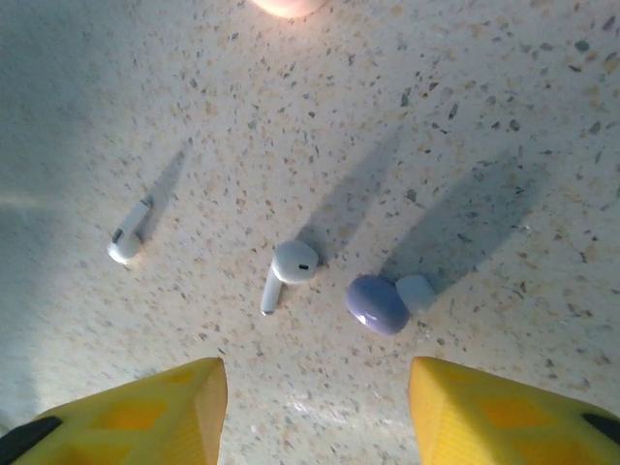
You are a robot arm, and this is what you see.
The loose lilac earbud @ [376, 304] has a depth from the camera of 11.5 cm.
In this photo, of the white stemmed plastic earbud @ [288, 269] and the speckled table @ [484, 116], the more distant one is the white stemmed plastic earbud.
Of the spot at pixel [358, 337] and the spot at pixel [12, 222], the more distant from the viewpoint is the spot at pixel [12, 222].
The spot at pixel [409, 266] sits 12.4 cm from the camera.
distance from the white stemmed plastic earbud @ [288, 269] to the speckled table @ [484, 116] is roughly 7.9 cm
